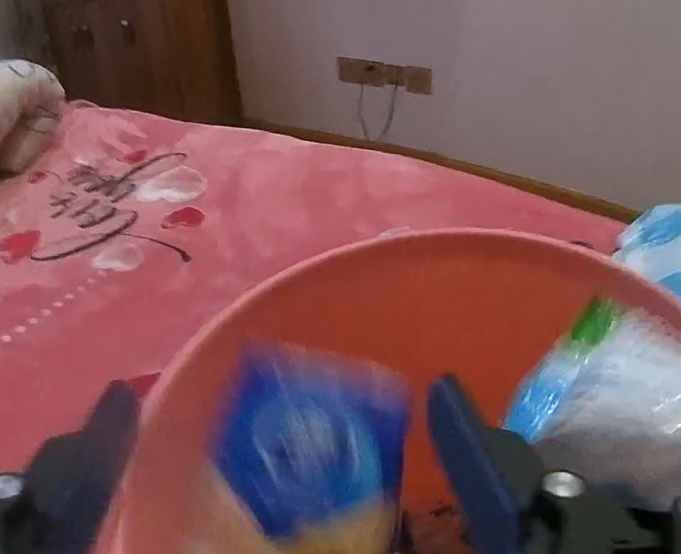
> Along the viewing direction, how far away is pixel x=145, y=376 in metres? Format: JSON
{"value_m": 0.446}
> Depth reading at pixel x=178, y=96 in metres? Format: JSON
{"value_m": 1.726}
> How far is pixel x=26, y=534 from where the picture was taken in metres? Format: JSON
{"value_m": 0.063}
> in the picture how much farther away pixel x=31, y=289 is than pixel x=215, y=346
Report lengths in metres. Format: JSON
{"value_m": 0.361}
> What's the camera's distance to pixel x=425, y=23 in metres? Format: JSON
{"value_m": 1.401}
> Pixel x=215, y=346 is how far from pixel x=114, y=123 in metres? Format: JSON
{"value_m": 0.939}
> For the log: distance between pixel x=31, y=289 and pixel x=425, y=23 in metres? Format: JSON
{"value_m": 1.358}
